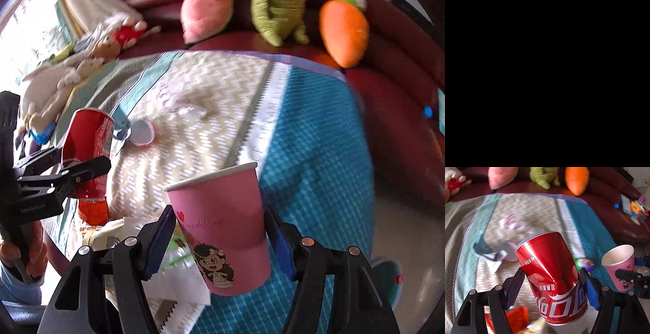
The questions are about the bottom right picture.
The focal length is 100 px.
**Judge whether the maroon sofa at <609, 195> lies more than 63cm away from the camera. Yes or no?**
yes

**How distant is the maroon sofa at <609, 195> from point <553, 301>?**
~132.0cm

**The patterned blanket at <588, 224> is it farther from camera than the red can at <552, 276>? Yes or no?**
yes

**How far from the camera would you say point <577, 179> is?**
~63.3cm

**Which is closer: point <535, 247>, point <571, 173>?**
point <535, 247>

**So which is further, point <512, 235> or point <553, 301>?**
point <512, 235>

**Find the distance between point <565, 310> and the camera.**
~7.4cm

